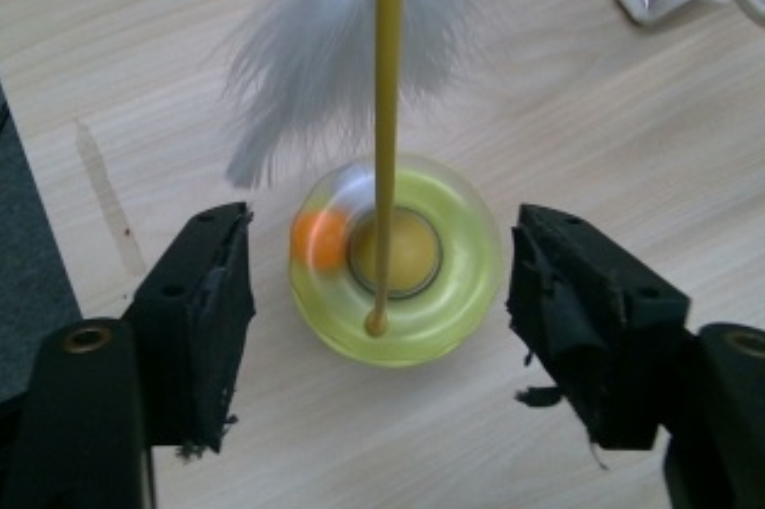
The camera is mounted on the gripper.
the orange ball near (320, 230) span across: 2.3 centimetres
